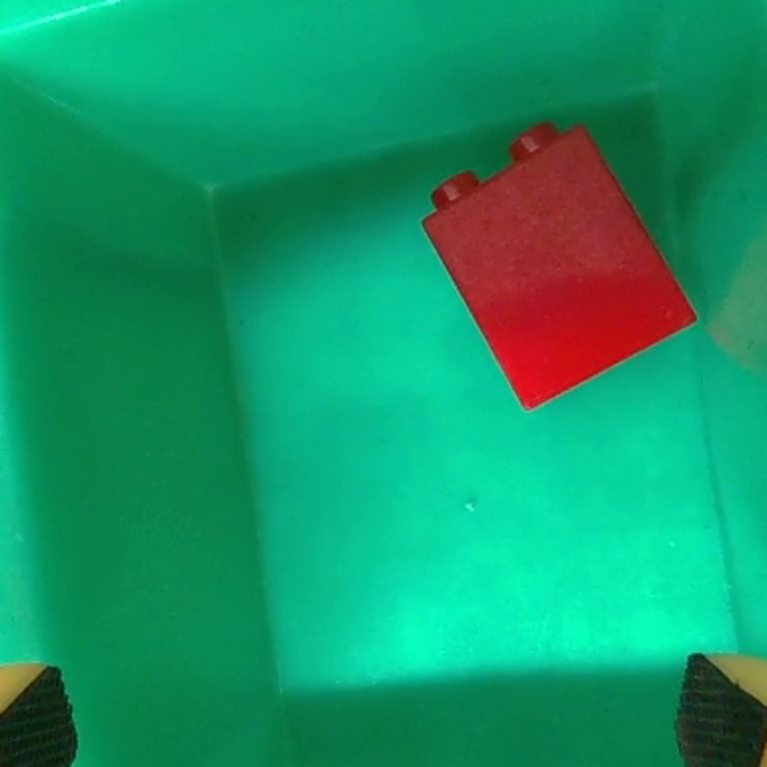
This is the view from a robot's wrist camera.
Robot gripper fingers open to 53 mm: is the red brick located at (559, 289) narrow enough to fit between them?
1. Yes 2. No
-> 1.
If the red brick located at (559, 289) stays put, which way does the green bin located at (81, 419) go to reach it, right or left?
1. left 2. right
-> 2.
Take the red brick located at (559, 289) as the reference point: in the frame, is the green bin located at (81, 419) up or down from it?
1. down 2. up
-> 1.
